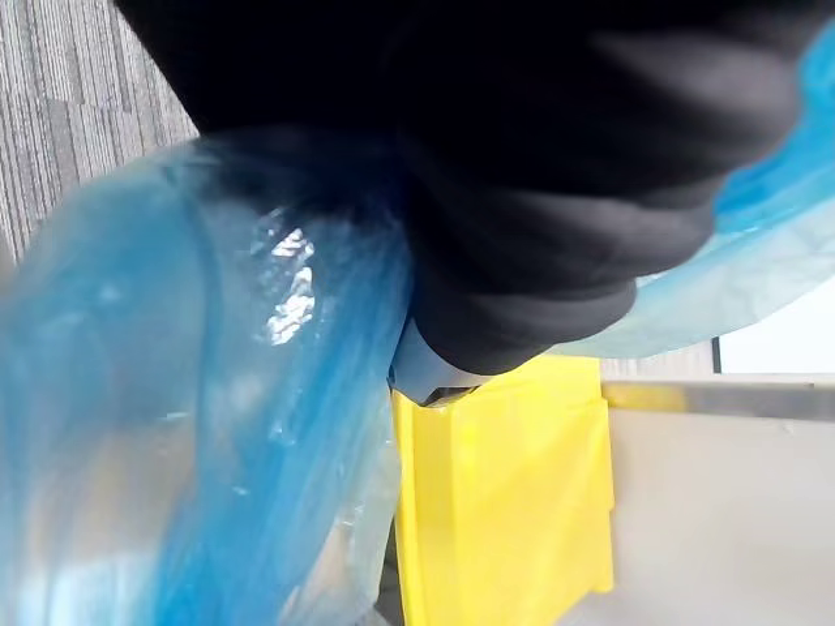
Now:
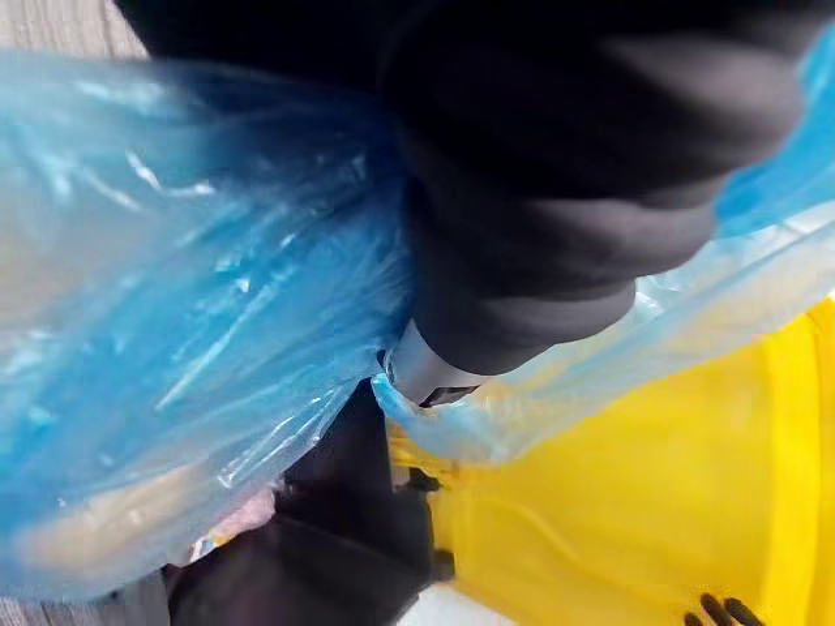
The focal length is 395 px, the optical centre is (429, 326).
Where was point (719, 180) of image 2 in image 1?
on the gripper
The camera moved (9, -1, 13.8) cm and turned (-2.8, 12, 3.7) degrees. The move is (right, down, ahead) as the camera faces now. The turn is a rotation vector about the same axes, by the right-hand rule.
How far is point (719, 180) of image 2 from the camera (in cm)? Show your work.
Same point in image 1: it moves with the camera, so can't triangulate
Depth by eye ≈ 6.1 cm
